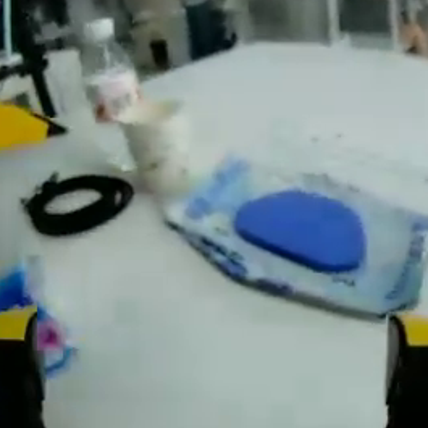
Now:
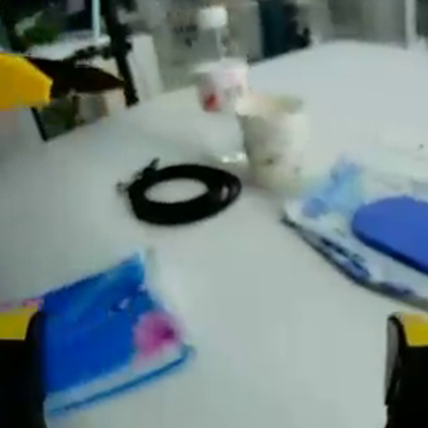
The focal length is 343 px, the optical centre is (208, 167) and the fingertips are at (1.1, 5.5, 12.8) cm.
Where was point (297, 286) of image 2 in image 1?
[175, 287]
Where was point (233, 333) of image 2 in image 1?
[112, 334]
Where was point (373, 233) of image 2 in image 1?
[255, 229]
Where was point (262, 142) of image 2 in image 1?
[147, 148]
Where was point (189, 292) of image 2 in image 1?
[75, 297]
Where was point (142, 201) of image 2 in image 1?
[41, 214]
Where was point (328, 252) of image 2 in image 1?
[208, 252]
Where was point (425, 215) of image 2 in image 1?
[312, 207]
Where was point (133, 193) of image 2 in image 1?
[32, 207]
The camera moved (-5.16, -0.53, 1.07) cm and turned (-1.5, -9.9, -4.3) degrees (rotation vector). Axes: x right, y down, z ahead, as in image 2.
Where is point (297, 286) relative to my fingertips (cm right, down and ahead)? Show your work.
Match in image 1: (175, 287)
Lens distortion: too large to triangulate
Estimated depth ≈ 22.4 cm
Right of the camera ≈ 6.3 cm
Down from the camera ≈ 8.3 cm
Offset = (right, down, depth) − fingertips = (6.3, 8.3, 22.4) − (1.1, 5.5, 12.8) = (5.2, 2.8, 9.6) cm
Between the fingers? no
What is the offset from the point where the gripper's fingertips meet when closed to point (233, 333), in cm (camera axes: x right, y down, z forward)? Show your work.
Match in image 1: (112, 334)
Lens distortion: too large to triangulate
Estimated depth ≈ 20.0 cm
Right of the camera ≈ 1.6 cm
Down from the camera ≈ 10.6 cm
Offset = (right, down, depth) − fingertips = (1.6, 10.6, 20.0) − (1.1, 5.5, 12.8) = (0.5, 5.1, 7.2) cm
Between the fingers? no
